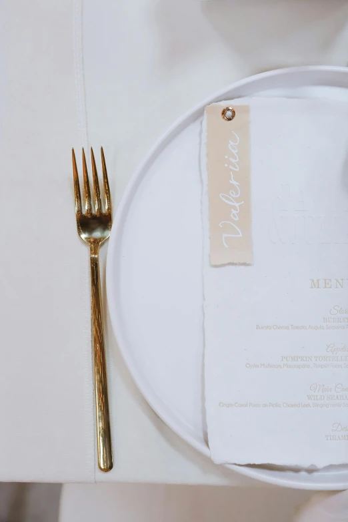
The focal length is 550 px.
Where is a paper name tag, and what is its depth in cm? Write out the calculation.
Position in the image: (229, 185)
Opposite edges: (220, 104), (231, 262)
Span in pixels = sqrt((231 - 220)**2 + (262 - 104)**2) = 158 px
True span ~ 10.1 cm
Distance = focal length * true span / span in pixels = 550 * 10.1 / 158 = 35.2 cm
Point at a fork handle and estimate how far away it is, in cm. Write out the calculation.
Position in the image: (100, 367)
Opposite edges: (92, 243), (106, 471)
Span in pixels = sqrt((106 - 92)**2 + (471 - 243)**2) = 228 px
True span ~ 14.6 cm
Distance = focal length * true span / span in pixels = 550 * 14.6 / 228 = 35.2 cm
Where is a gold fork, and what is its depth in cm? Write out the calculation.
Position in the image: (94, 238)
Opposite edges: (91, 150), (105, 469)
Span in pixels = sqrt((105 - 91)**2 + (469 - 150)**2) = 319 px
True span ~ 20.8 cm
Distance = focal length * true span / span in pixels = 550 * 20.8 / 319 = 35.9 cm
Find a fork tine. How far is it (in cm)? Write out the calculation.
Position in the image: (106, 184)
Opposite edges: (101, 147), (110, 214)
Span in pixels = sqrt((110 - 101)**2 + (214 - 147)**2) = 68 px
True span ~ 4.4 cm
Distance = focal length * true span / span in pixels = 550 * 4.4 / 68 = 35.6 cm
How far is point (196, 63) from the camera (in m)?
0.380
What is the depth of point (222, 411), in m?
0.331
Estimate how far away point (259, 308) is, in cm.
33.9
